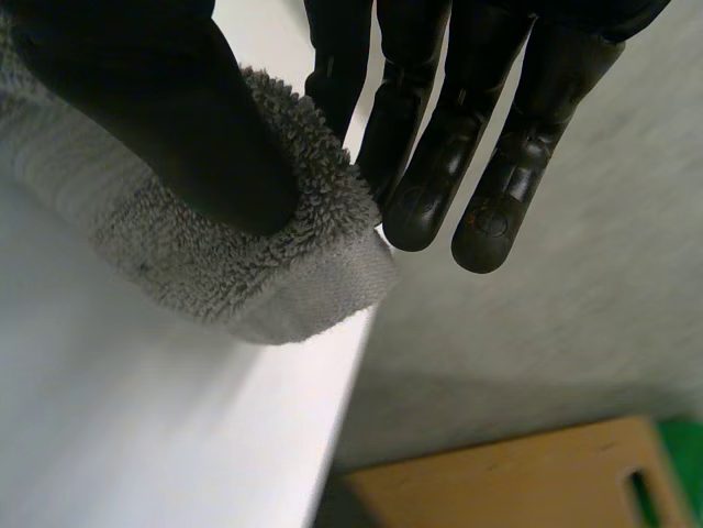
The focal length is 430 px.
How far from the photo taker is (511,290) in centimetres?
67.8

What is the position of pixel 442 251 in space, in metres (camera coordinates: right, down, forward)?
(0.147, -0.014, 0.675)

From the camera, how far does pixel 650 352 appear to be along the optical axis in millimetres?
675

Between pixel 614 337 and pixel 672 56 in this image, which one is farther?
pixel 614 337

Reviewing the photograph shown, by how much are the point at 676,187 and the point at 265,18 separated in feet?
1.78

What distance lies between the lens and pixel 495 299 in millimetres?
694

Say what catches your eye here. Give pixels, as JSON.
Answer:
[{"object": "towel", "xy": [265, 276]}, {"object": "wooden box", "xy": [527, 474]}]

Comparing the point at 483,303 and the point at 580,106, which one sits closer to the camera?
the point at 580,106

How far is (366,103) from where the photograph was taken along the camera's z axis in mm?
592

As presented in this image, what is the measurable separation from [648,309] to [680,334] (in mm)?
68

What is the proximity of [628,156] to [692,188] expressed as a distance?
3.53 inches

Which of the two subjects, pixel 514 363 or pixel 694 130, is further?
pixel 514 363

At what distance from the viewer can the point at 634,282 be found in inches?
24.54

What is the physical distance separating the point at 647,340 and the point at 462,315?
0.923 feet

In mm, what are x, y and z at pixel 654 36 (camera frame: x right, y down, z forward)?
(339, -247, 474)

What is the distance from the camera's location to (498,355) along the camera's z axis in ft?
2.47

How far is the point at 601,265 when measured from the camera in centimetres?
62.2

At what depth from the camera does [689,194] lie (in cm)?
54.4
